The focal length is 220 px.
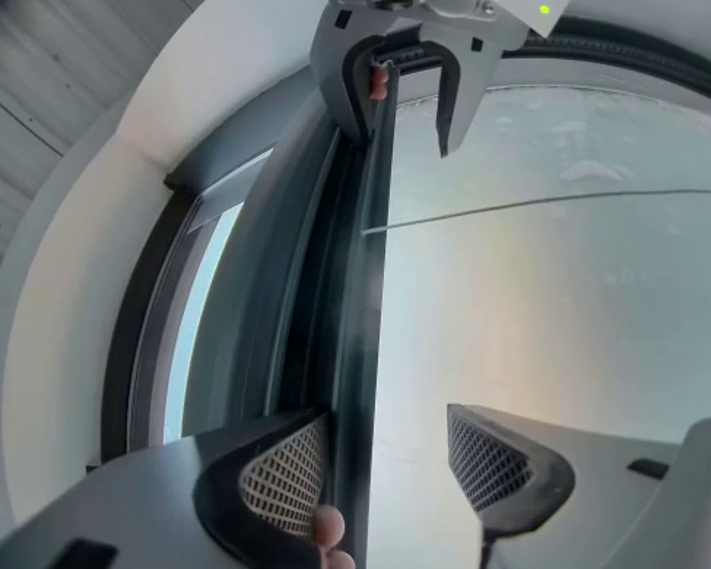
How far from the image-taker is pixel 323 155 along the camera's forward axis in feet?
0.426

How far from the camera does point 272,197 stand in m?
0.115

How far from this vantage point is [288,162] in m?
0.123

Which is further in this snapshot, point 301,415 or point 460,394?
point 460,394

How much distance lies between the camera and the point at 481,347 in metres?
0.139

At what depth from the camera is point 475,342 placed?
0.468 feet

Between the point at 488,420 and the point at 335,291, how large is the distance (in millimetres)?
87

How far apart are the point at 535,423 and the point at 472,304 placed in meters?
0.116

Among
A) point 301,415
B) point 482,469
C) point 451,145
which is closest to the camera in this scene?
point 482,469

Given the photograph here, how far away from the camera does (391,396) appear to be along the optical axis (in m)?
0.153

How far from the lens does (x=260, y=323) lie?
0.313 feet

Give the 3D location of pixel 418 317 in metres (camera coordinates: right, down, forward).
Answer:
(0.050, 0.026, 0.171)

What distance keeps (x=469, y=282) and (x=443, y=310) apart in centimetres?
3.2

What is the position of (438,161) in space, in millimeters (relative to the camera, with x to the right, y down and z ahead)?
(96, -153, 240)

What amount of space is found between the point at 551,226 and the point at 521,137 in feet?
0.483

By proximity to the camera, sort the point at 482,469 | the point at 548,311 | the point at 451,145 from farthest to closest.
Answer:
1. the point at 451,145
2. the point at 548,311
3. the point at 482,469

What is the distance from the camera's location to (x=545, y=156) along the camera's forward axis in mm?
177

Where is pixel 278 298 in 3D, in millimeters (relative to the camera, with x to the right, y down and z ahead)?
(-37, 6, 103)

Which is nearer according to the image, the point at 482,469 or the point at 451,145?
the point at 482,469

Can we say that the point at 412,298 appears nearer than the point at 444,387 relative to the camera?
No

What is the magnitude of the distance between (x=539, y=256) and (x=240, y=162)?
692mm

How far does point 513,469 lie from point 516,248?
0.561ft

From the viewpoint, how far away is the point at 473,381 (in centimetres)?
13.1
